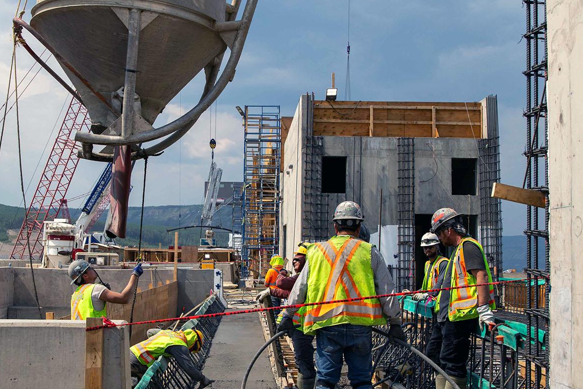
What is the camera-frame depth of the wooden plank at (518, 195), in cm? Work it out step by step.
Opposite edges: (491, 189), (546, 200)
Real size across the line of sight ≈ 40.7 cm
Size in pixels = √((546 − 491)² + (200 − 189)²) = 56 px
Focal length ≈ 640 px
Depth = focal length × real size ÷ size in pixels = 640 × 40.7 ÷ 56 = 465.1 cm
